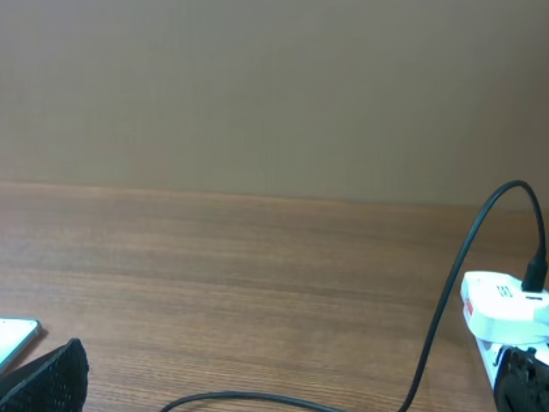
The approach depth from the fingertips to the socket @ x=516, y=309 is about 19.6cm.
Seen from the wrist camera, the socket @ x=516, y=309 is offset from the fingertips by 17.3cm to the right.
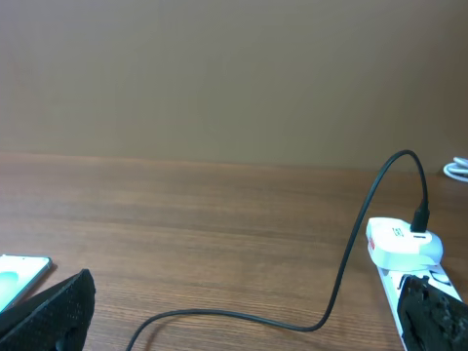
The approach depth from the fingertips to the charger @ x=404, y=246 is about 19.8cm.
Seen from the wrist camera, the charger @ x=404, y=246 is offset from the fingertips by 16.3cm to the right.
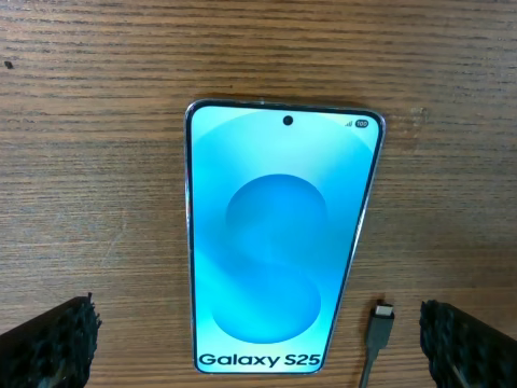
The approach depth from the fingertips to the phone @ x=270, y=216 is about 5.0cm.
Seen from the wrist camera, the phone @ x=270, y=216 is offset from the fingertips by 0.3cm to the right.
